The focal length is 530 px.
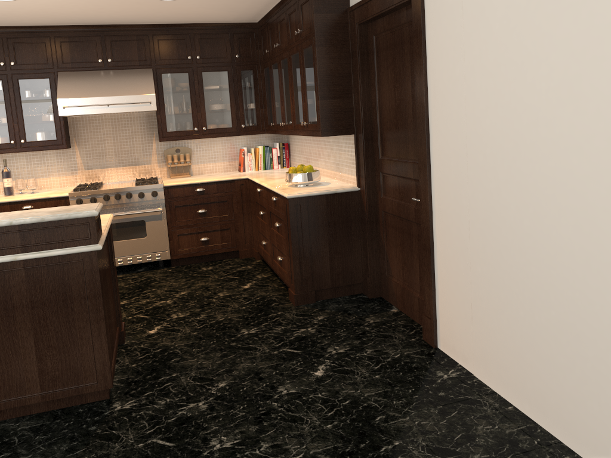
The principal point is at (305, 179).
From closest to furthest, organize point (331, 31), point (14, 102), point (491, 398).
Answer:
point (491, 398) → point (331, 31) → point (14, 102)

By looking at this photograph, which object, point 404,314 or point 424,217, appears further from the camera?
point 404,314

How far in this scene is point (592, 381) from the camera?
2.14 m

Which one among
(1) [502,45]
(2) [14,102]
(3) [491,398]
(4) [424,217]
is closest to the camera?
(1) [502,45]

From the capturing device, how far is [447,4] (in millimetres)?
2864

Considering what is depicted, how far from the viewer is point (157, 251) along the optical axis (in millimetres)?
5574

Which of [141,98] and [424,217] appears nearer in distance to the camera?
[424,217]

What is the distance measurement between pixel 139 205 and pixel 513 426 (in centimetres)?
410

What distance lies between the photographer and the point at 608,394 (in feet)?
6.77

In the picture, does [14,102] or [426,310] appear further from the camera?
[14,102]

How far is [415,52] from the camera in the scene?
10.6 feet

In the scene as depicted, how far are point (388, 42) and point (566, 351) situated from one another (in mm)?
2358

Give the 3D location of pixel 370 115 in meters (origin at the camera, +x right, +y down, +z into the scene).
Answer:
(0.51, -0.50, 4.15)

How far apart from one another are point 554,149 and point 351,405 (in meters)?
1.63

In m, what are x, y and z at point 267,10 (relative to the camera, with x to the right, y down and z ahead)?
(-0.38, -1.70, 5.30)

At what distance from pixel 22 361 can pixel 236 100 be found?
3744 mm

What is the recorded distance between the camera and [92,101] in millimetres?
5237

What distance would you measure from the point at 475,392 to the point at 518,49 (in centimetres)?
177

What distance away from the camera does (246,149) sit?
6.15 metres

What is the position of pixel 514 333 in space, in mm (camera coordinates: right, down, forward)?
(1025, 757, 2590)

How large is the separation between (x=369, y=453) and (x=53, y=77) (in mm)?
4748

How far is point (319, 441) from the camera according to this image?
2.46m

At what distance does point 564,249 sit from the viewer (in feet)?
7.26
